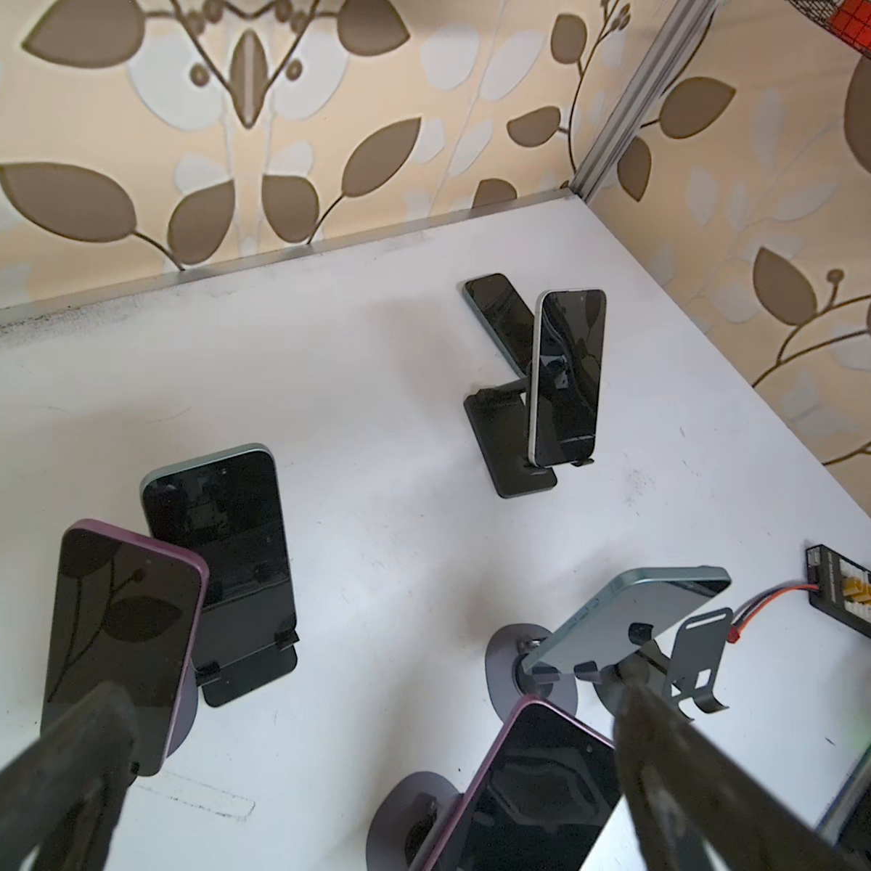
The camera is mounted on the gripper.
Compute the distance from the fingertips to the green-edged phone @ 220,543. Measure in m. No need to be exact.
Close to 0.21 m.
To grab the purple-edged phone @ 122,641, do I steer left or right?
I'm going with left.
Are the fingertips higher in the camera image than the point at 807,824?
Yes.
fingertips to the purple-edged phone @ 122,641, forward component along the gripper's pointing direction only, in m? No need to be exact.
Something like 0.11 m.
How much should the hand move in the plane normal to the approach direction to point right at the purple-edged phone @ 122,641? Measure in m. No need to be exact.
The gripper should go 0.13 m to the left and 0.11 m down.
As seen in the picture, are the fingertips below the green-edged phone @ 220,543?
Yes.
